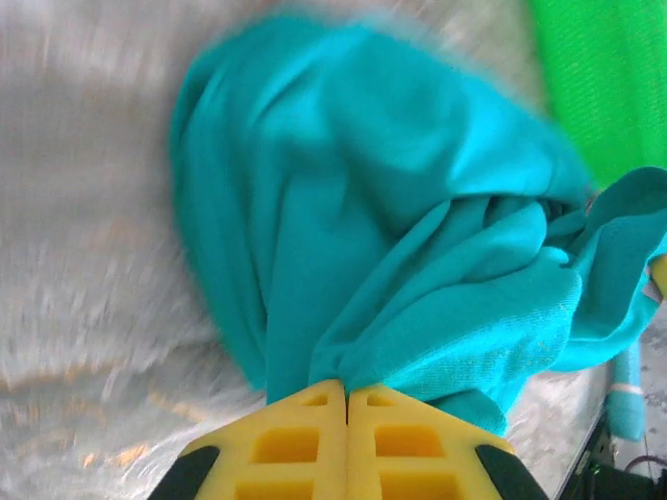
Operator: How far is the spot at [271, 248] from me, looking through this camera, in centimeters?
Robot: 15.4 cm.
Operator: How far is the spot at [248, 230] from me, looking through this camera, in centimeters?
Robot: 16.1 cm.
Operator: How far is the spot at [62, 453] from me, looking through this camera, in centimeters?
Robot: 14.0 cm.
Operator: How far is the spot at [98, 30] from me, looking through this camera, in centimeters?
Robot: 15.7 cm.
